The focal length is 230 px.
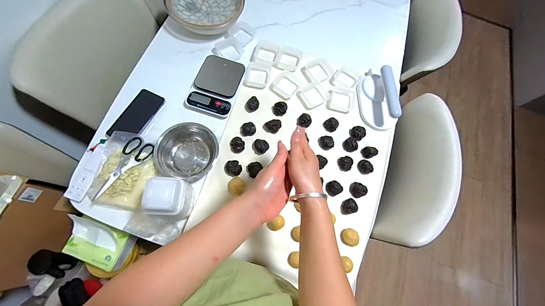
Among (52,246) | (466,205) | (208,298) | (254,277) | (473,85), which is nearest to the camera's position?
(208,298)

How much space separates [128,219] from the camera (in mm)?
550

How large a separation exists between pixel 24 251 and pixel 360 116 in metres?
0.945

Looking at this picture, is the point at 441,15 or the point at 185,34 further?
the point at 441,15

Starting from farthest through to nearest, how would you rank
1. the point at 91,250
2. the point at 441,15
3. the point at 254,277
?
1. the point at 441,15
2. the point at 91,250
3. the point at 254,277

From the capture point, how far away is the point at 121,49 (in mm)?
747

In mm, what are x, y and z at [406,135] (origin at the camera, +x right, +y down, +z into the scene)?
(416, -56, 727)

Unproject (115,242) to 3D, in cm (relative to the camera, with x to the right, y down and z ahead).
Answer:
(-38.5, 21.9, 57.3)

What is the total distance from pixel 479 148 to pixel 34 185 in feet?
7.286

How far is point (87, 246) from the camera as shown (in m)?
0.568

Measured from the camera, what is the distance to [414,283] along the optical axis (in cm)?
124.3

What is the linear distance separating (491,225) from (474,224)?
9.2cm

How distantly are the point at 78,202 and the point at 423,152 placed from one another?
0.915 meters

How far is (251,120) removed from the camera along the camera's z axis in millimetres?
677

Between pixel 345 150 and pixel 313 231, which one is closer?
pixel 313 231

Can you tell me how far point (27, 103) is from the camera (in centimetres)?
64.6

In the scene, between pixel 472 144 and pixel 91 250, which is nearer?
pixel 91 250

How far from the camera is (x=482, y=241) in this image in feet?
4.441

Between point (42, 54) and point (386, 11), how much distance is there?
107.5cm

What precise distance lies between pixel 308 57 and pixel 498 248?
156.6cm

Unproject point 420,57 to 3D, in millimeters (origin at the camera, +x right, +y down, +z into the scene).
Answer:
(524, -338, 826)

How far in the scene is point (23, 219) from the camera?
538mm

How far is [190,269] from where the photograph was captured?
303 mm
